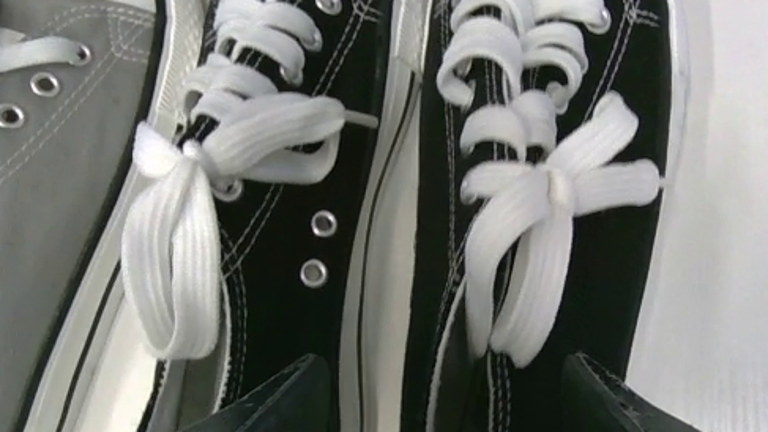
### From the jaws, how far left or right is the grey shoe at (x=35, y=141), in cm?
left by 14.4 cm

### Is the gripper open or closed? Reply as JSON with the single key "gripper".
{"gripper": "open"}

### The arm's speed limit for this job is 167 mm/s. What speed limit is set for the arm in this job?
The arm's speed limit is 167 mm/s.

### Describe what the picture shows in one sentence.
Two black canvas shoes with white laces tied in bows sit side by side next to a grey shoe, with dark gripper fingertips at the bottom edge.

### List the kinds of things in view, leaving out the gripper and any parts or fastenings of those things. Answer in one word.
Shoes

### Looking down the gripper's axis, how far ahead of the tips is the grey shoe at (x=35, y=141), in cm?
9.6 cm

